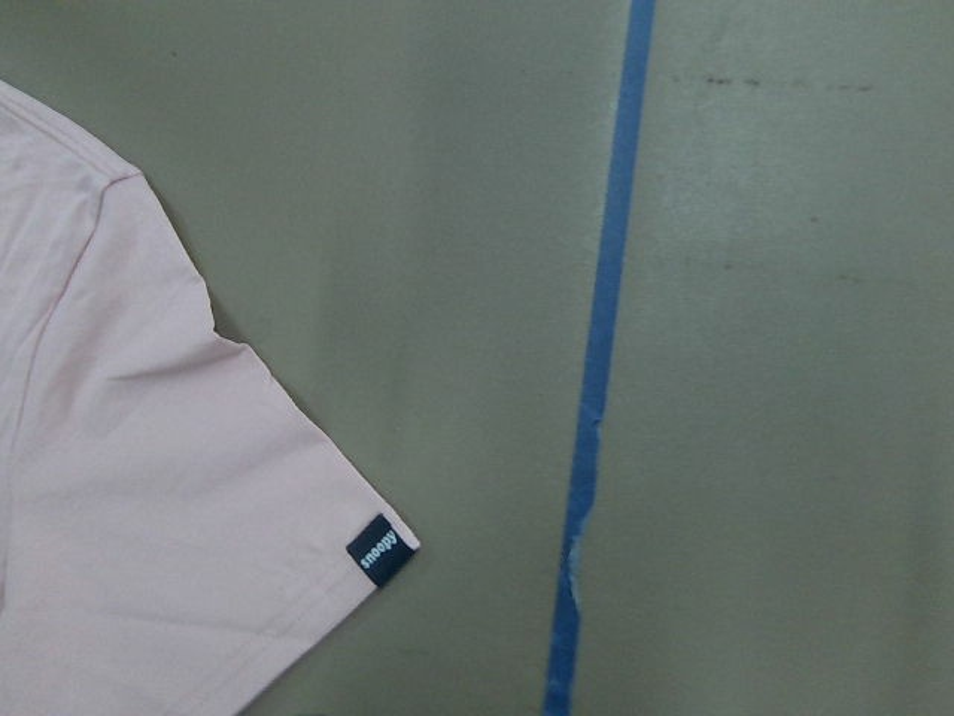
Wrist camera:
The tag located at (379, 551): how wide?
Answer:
0.020 m
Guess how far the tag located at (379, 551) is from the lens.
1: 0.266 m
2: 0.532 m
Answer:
1
